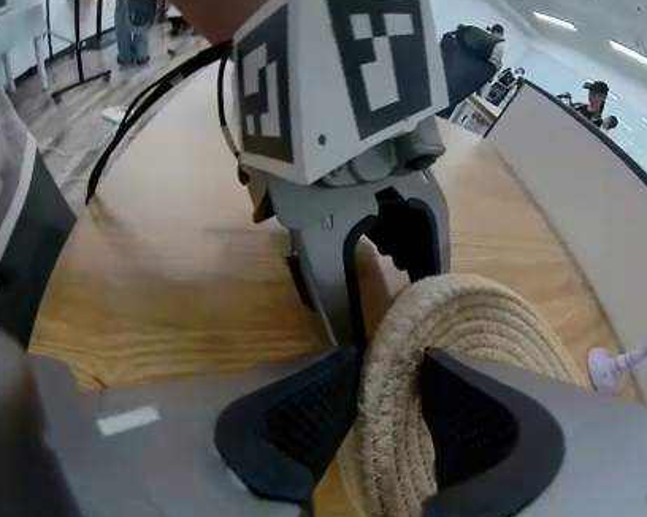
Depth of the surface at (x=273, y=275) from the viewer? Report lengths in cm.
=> 20.0 cm.
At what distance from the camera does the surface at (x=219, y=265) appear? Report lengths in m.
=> 0.193 m.
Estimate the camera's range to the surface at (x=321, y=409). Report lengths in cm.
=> 8.2 cm.
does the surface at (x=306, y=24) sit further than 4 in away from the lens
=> Nope.
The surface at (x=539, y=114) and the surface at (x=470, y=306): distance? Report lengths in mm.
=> 757 mm.
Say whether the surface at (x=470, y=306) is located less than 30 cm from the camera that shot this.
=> Yep.
